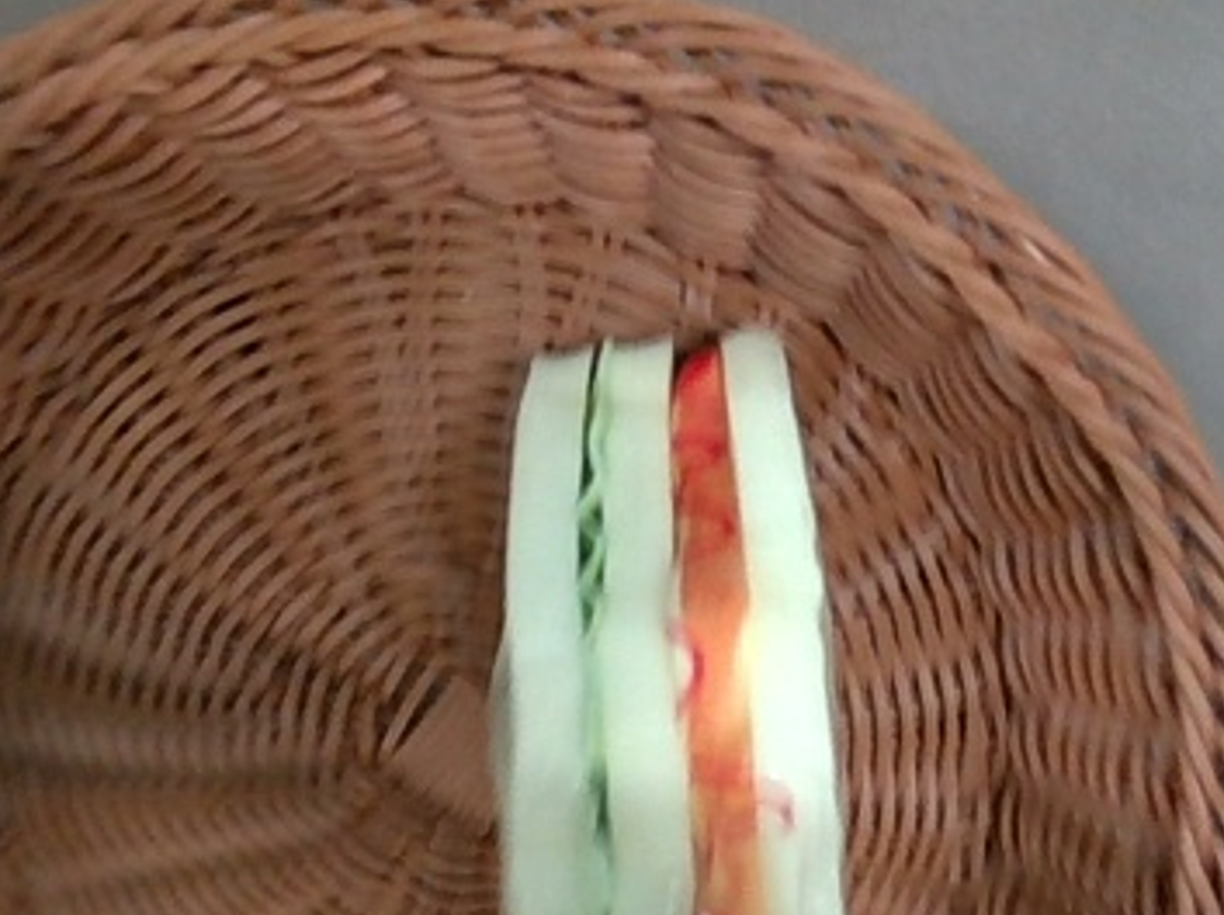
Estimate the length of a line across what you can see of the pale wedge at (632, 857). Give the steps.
Actual size ≈ 5.1 cm
Edge pixels: (502, 860), (845, 853)
Apparent size = √((845 − 502)² + (860 − 853)²) = 343 px
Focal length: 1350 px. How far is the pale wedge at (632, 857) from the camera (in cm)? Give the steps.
Depth = focal length × actual size ÷ apparent size = 1350 × 5.1 ÷ 343 = 20.1 cm
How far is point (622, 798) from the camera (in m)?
0.196
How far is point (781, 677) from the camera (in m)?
0.198
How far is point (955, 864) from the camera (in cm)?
27.8
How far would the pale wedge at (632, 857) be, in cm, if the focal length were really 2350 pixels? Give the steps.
Depth = focal length × actual size ÷ apparent size = 2350 × 5.1 ÷ 343 = 34.9 cm
